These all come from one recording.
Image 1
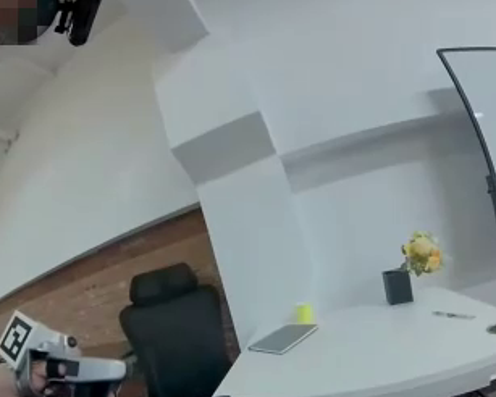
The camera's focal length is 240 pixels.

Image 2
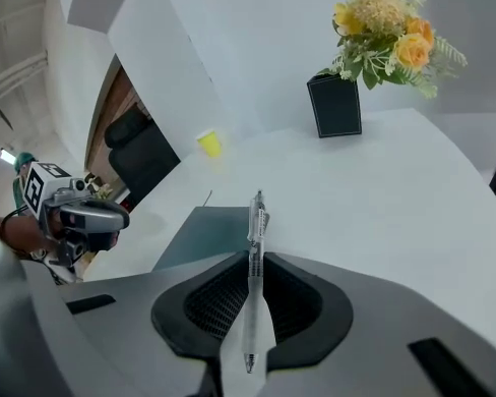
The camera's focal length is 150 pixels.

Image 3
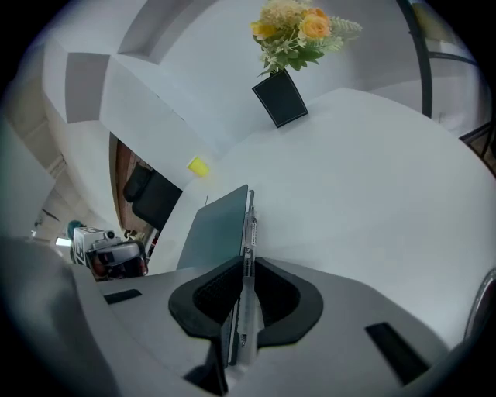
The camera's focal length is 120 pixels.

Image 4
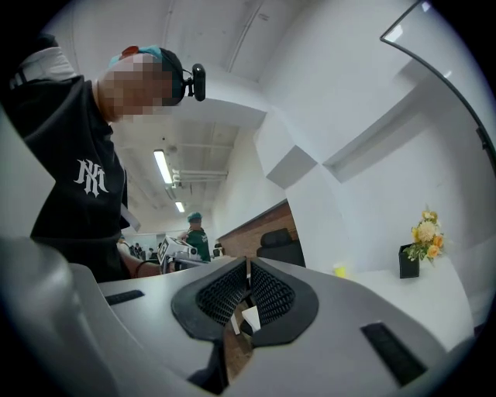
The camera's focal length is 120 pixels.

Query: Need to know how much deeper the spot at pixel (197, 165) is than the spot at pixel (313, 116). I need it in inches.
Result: approx. 81.5 inches
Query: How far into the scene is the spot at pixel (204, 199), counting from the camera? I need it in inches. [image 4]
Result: approx. 172.1 inches
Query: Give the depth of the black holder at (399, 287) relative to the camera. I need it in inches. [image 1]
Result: approx. 30.6 inches
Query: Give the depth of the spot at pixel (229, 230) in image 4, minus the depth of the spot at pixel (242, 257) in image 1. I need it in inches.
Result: 71.7 inches
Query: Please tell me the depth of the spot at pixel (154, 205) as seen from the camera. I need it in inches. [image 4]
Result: approx. 157.0 inches
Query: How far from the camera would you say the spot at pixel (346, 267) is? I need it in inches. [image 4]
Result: approx. 20.6 inches
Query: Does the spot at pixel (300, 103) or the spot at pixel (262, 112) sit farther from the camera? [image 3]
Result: the spot at pixel (262, 112)
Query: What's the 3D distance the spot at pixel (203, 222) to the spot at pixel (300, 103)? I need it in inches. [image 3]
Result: approx. 13.3 inches
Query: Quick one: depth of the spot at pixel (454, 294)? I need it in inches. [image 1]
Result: approx. 26.9 inches
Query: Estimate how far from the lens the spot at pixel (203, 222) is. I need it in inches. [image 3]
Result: approx. 8.0 inches
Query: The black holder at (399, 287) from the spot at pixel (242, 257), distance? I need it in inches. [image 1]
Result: approx. 25.6 inches
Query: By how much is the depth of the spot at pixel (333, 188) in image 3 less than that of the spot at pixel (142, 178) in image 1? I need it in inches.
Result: 48.5 inches
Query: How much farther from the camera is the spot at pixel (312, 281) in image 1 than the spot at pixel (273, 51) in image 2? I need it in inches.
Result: 23.3 inches
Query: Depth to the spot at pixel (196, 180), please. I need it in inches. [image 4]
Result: approx. 107.5 inches
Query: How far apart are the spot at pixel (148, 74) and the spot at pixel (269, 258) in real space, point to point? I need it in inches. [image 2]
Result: approx. 28.6 inches
